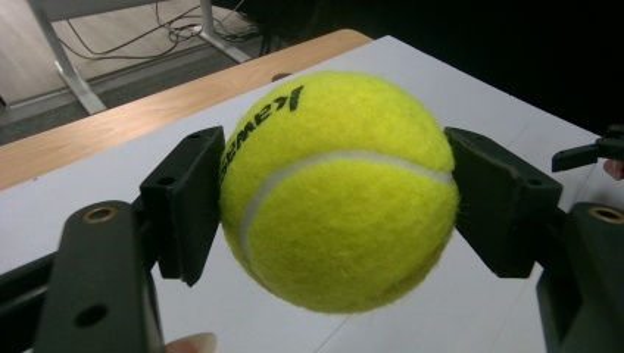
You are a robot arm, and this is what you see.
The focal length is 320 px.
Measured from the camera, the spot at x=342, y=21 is 1.544 m away.
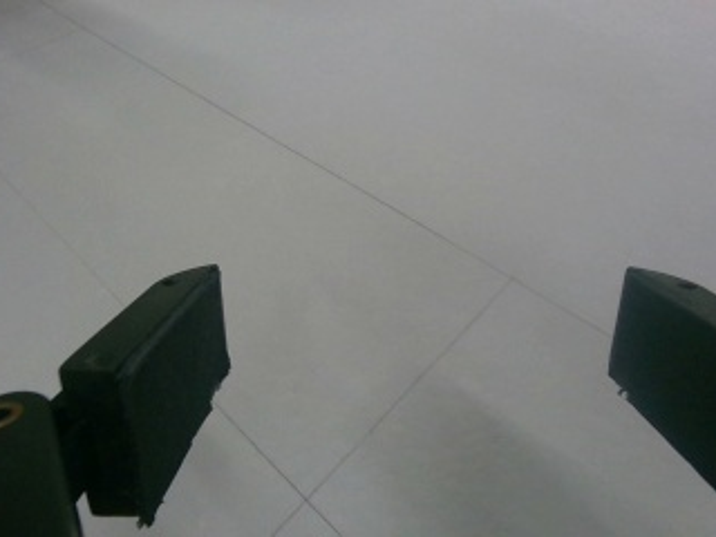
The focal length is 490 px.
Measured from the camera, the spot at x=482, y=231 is 0.177 m away.
